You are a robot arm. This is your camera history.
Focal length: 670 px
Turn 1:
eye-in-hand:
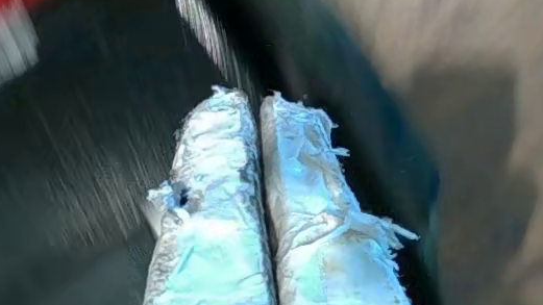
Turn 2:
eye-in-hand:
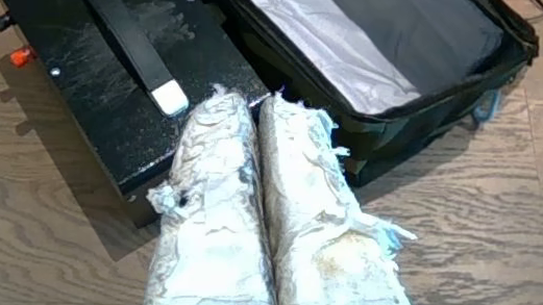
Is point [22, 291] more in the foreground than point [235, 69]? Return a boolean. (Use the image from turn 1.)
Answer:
false
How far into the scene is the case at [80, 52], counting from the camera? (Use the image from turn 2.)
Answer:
61.4 cm.
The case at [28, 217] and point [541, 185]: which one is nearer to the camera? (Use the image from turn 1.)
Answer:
The case at [28, 217] is in front.
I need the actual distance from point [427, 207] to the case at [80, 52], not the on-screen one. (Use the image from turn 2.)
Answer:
Estimated: 39.9 cm.
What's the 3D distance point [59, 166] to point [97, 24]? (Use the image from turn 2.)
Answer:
Around 18.2 cm, point to point.
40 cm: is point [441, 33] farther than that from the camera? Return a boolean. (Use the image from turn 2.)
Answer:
true
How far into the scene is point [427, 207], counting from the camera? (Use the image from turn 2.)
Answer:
Looks like 74.4 cm.
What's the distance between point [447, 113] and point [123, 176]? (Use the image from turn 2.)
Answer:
About 31.3 cm.
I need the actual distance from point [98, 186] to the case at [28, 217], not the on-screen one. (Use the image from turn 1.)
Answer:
roughly 3.5 cm
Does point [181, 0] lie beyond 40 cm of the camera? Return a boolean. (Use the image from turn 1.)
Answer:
false
